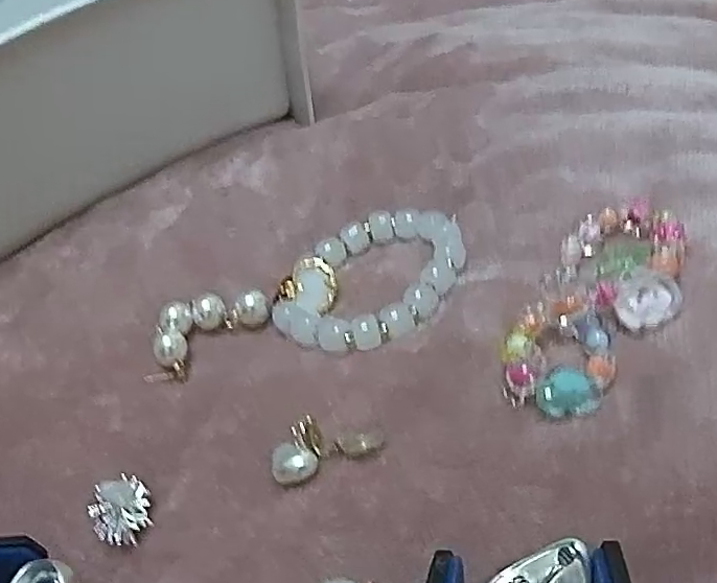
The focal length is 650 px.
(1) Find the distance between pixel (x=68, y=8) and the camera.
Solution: 22.8 centimeters.
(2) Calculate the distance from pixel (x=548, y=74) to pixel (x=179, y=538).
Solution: 25.3 centimeters.
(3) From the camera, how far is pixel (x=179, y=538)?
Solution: 15.9 centimeters.
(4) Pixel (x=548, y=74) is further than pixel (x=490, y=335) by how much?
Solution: 11.2 centimeters.
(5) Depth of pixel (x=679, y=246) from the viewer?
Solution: 17.8 centimeters.
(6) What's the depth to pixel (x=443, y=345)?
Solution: 18.1 centimeters.
